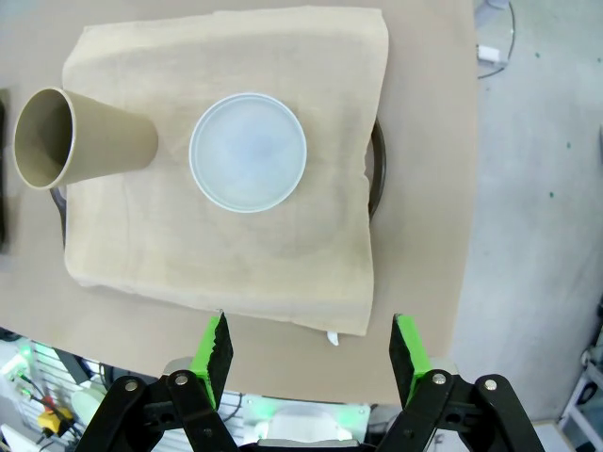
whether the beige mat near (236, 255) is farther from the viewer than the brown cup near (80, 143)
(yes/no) yes
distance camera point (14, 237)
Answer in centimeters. Somewhere near 43 centimeters.
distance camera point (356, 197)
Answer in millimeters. About 349 millimeters.
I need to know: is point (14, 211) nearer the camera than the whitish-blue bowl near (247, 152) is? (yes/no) no
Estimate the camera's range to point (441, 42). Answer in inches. Depth: 13 inches.
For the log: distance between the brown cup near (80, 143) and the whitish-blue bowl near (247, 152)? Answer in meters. Approximately 0.18 meters.
